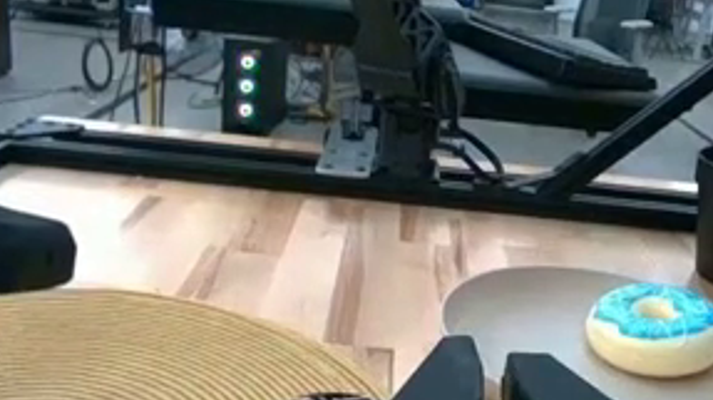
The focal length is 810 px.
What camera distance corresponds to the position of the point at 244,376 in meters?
0.47

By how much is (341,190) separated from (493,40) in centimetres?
39.5

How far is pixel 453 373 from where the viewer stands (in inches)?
3.59

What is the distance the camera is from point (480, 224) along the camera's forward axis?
0.80 m

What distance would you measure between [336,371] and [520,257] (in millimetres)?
293

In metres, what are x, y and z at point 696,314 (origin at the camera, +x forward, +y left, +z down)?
(0.485, -0.214, 0.072)

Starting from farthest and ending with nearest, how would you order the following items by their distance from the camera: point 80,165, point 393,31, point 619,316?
point 80,165, point 393,31, point 619,316

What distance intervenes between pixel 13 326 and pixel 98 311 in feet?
0.17

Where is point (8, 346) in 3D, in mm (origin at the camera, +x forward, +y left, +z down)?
(486, 203, 86)

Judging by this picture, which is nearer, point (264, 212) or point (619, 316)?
point (619, 316)

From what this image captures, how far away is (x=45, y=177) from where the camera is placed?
842mm

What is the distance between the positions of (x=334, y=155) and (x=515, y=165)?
209 millimetres

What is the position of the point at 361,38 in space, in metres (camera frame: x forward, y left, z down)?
(0.733, -0.006, -0.144)

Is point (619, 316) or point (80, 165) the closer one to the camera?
point (619, 316)

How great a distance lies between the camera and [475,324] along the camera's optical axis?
55.1 centimetres

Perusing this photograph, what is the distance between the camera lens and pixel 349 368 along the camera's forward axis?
0.49m

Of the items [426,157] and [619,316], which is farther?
[426,157]

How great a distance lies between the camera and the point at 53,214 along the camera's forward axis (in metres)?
0.75

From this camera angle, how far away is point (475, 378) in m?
0.09

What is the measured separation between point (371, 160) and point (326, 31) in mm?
415

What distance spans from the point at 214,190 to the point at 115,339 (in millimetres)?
357

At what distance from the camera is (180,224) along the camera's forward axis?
0.74 meters

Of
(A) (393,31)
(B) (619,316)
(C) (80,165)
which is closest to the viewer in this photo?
(B) (619,316)
